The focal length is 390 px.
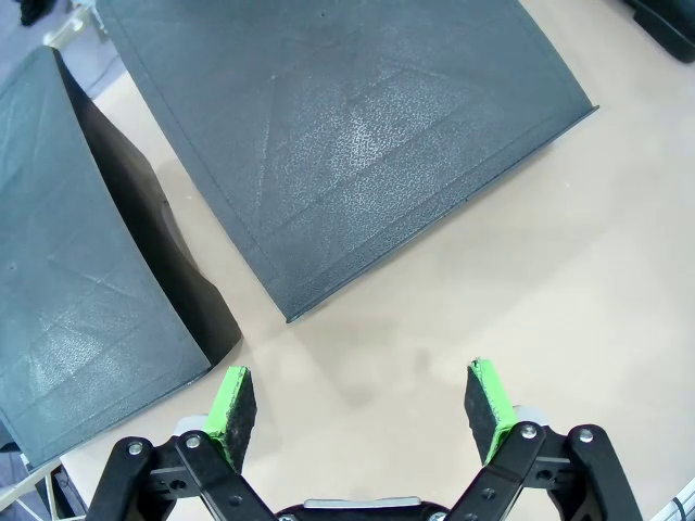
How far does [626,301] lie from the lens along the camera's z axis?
223mm

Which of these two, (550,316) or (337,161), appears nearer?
(337,161)

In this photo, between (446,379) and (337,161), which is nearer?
(337,161)

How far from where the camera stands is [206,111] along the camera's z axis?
185 millimetres

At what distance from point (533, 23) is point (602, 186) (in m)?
0.12

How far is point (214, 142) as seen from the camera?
186 mm

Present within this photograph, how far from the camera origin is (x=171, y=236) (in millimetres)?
239

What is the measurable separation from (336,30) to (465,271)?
0.535 feet

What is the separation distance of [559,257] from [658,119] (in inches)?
6.30

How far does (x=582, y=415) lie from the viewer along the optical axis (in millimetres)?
219

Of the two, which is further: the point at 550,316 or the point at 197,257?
the point at 197,257

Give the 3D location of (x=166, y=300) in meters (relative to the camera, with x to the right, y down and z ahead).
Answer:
(-0.095, 0.019, 0.192)

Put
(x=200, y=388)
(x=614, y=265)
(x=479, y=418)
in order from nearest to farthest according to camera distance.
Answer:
(x=479, y=418) < (x=614, y=265) < (x=200, y=388)

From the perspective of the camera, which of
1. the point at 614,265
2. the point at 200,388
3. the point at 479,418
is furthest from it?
the point at 200,388

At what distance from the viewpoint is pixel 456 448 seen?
0.23 m

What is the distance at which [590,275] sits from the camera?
0.23 m

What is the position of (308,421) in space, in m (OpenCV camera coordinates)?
(-0.025, 0.105, 0.246)

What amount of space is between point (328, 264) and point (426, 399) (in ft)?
0.37

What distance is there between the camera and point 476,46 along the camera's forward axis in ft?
0.59

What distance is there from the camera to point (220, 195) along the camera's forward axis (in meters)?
0.19

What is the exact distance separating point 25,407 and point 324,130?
0.923ft

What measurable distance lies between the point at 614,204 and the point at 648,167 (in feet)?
0.17

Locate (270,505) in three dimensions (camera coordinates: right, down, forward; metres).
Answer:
(-0.055, 0.175, 0.243)
